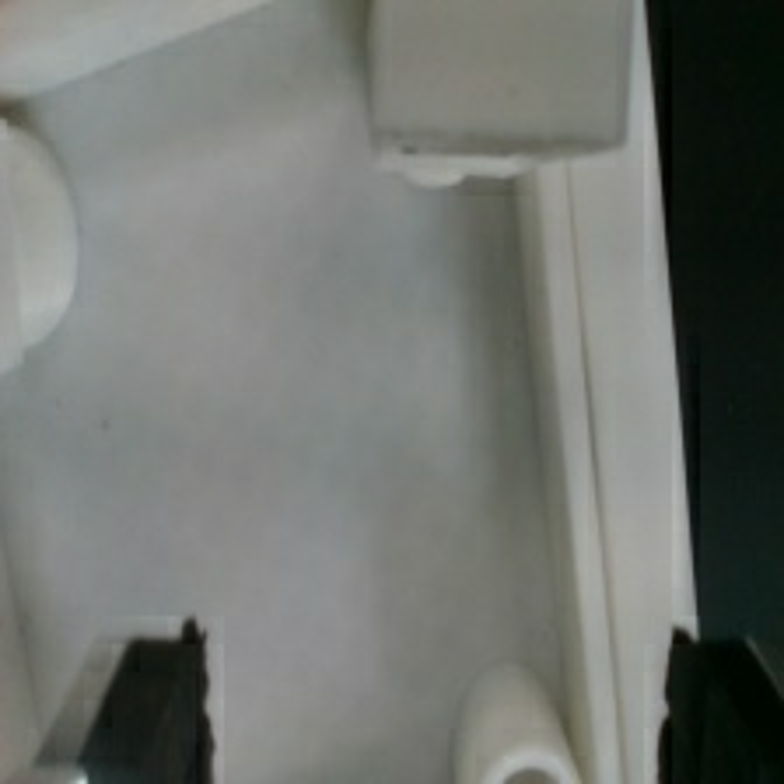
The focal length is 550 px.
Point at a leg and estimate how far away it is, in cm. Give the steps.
Position in the image: (509, 89)
Edge pixels: (372, 92), (624, 92)
Apparent span = 624 − 372 = 252 px
Real span ≈ 2.8 cm
Distance = focal length × real span ÷ apparent span = 550 × 2.8 ÷ 252 = 6.1 cm
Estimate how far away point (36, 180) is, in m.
0.138
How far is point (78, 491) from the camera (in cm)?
15.8
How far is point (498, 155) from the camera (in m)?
0.062
